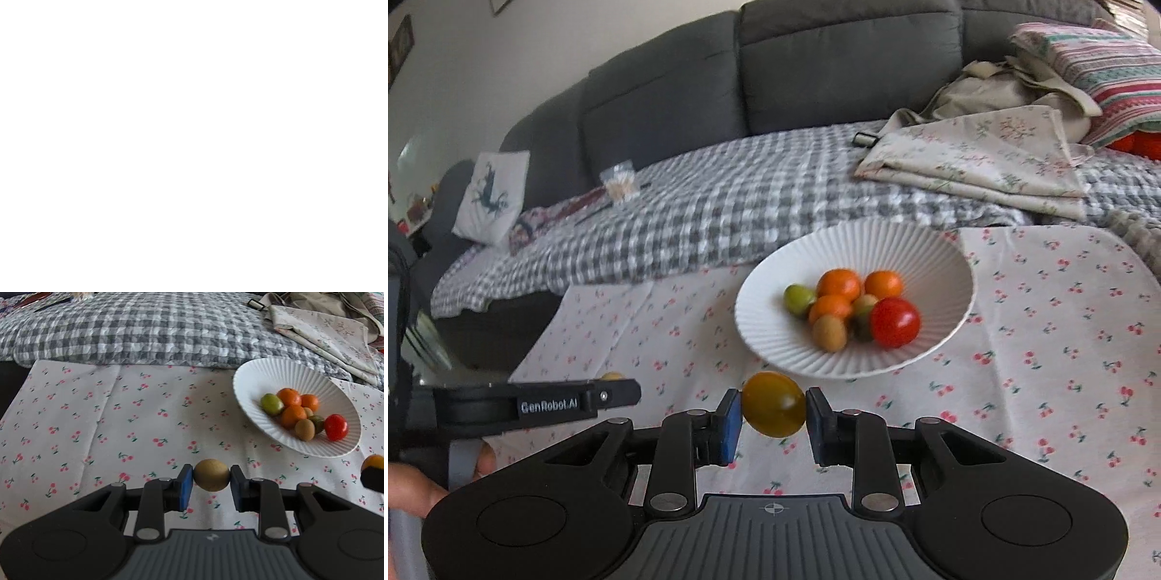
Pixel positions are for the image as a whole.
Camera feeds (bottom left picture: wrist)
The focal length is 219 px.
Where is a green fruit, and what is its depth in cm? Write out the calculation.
Location: (271, 404)
Edge pixels: (263, 395), (280, 413)
Apparent size = sqrt((280 - 263)^2 + (413 - 395)^2) = 25 px
Actual size ≈ 3.4 cm
Depth = focal length * actual size / apparent size = 219 * 3.4 / 25 = 29.8 cm
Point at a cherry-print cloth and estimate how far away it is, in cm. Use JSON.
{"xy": [97, 412], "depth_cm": 27.5}
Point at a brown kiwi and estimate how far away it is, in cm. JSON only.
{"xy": [211, 475], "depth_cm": 13.7}
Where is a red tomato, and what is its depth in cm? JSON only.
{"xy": [336, 427], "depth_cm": 25.8}
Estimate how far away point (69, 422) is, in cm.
25.3
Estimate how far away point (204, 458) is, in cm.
25.2
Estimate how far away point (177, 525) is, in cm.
19.3
